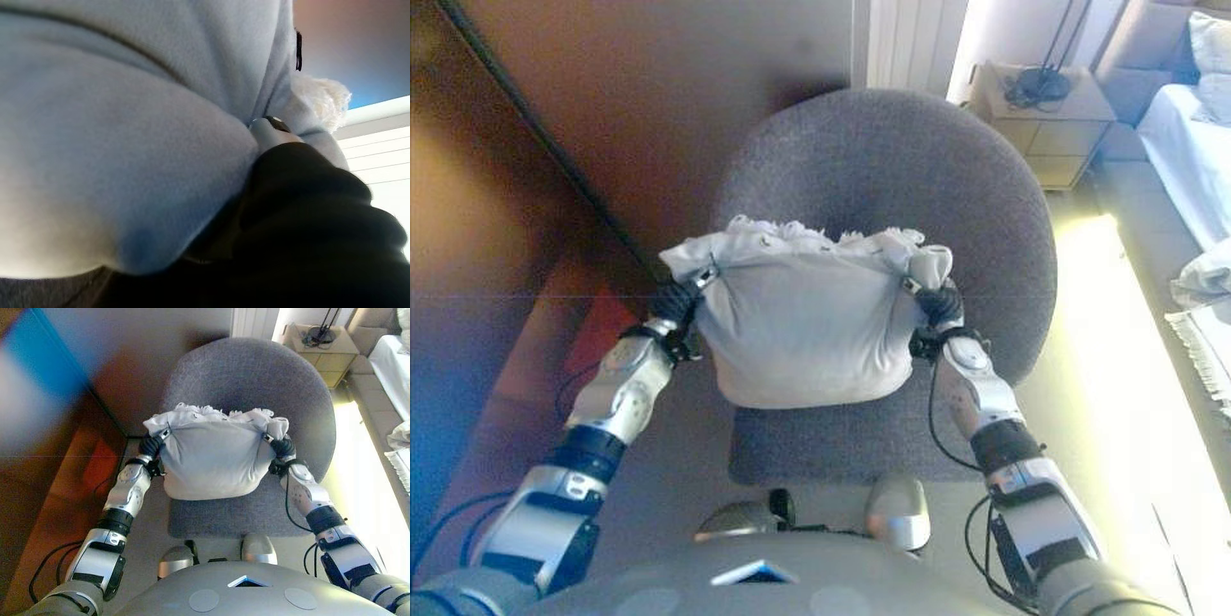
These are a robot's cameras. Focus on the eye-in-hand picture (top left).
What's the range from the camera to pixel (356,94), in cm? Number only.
55.6

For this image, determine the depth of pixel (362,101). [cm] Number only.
55.9

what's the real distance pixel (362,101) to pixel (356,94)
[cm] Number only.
2.6

